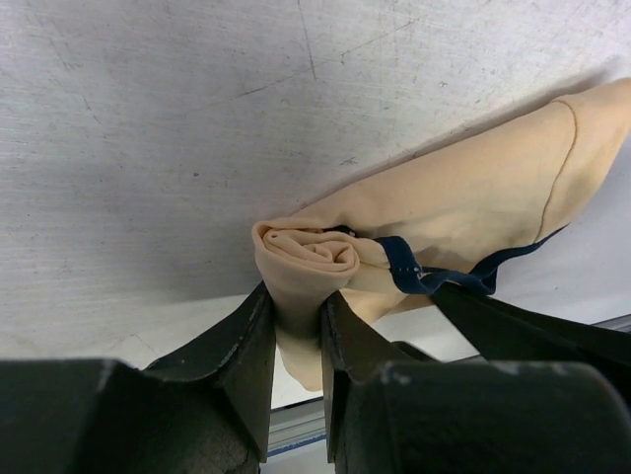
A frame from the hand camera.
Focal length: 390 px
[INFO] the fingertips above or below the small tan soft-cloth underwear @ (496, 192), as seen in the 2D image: Below
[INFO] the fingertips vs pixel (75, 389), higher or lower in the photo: Higher
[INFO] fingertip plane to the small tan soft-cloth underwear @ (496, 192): 2.1cm
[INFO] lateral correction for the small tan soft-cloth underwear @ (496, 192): Right
